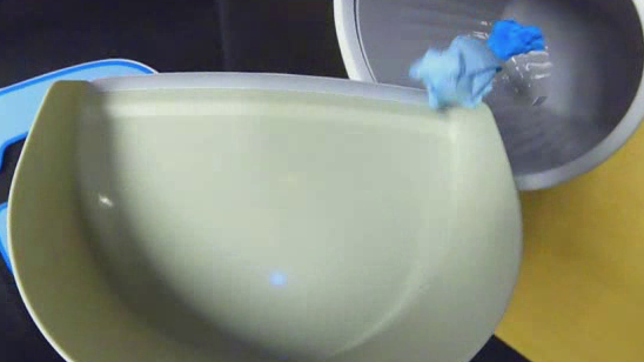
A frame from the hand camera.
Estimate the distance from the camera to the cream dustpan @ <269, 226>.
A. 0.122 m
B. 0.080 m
A
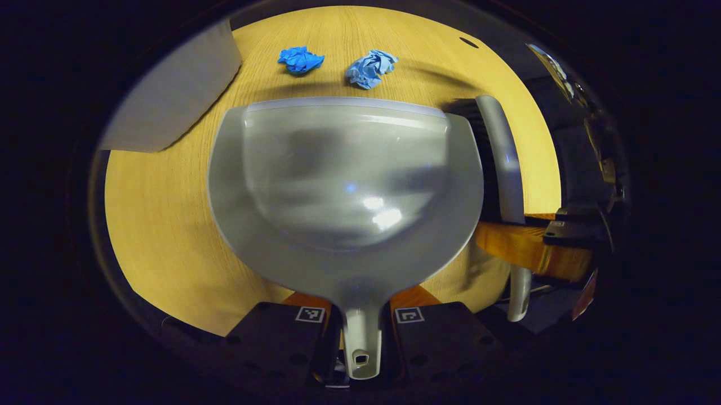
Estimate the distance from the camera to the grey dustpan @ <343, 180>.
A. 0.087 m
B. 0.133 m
B
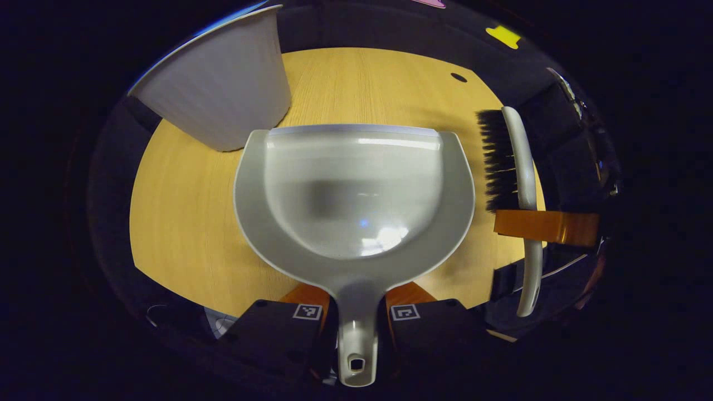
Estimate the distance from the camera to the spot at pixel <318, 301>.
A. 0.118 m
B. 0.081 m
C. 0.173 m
B
